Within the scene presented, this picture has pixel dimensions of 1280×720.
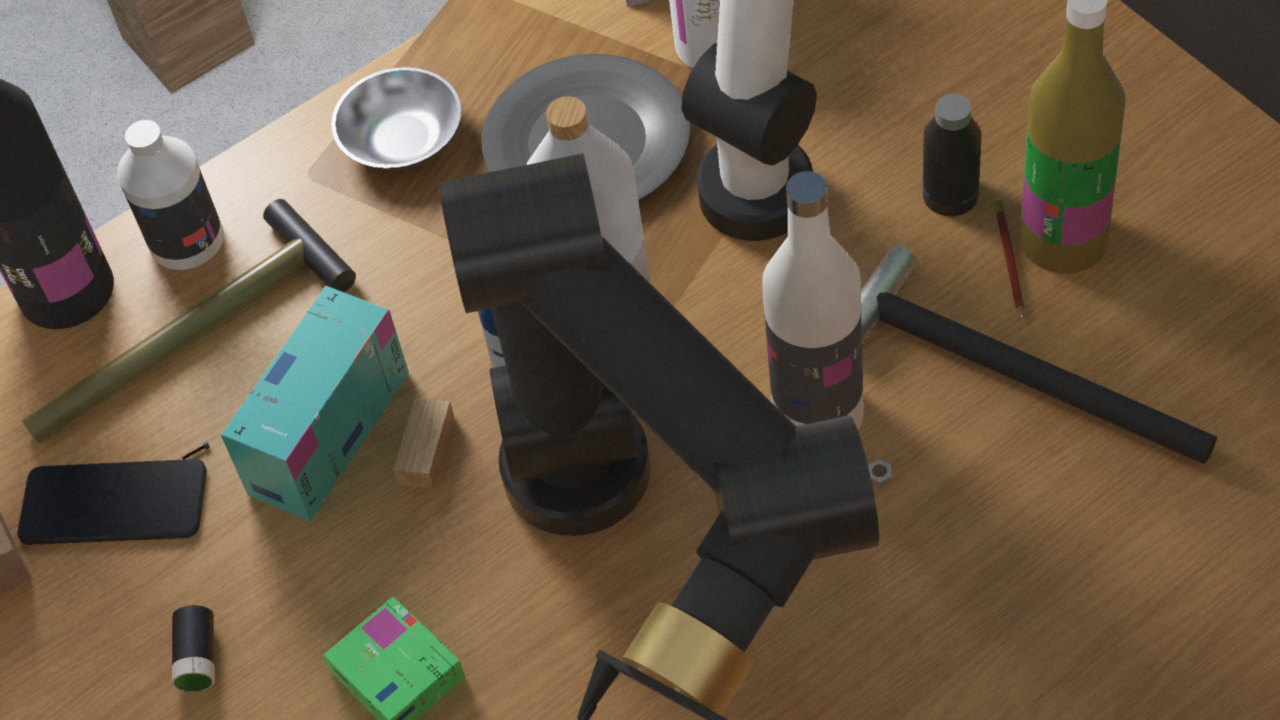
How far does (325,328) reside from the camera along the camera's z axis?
1.90m

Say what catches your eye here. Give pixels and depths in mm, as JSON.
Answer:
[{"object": "hammer", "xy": [201, 317], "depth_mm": 2008}, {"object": "nut", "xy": [880, 467], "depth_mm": 1879}]

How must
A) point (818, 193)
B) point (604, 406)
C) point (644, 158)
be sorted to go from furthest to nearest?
point (644, 158), point (604, 406), point (818, 193)

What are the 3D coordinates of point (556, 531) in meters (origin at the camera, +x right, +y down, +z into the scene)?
(-0.068, 0.140, 1.868)

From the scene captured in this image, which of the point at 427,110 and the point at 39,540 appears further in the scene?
the point at 427,110

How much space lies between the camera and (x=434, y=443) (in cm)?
190.9

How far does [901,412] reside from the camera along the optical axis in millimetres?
1913

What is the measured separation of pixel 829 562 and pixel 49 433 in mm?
678

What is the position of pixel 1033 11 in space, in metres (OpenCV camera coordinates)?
(0.369, -0.327, 2.152)

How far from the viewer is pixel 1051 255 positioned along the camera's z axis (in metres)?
1.96

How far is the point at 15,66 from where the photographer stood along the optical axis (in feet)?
11.45

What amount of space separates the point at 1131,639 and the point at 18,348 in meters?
0.99

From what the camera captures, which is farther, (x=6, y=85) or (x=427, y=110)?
(x=427, y=110)

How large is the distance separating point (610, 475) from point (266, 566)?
0.964ft

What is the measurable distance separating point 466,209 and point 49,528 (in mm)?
577

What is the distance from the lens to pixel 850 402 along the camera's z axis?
1.86m

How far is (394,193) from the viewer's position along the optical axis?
209.7 cm

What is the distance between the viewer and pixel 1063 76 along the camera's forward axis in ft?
5.93
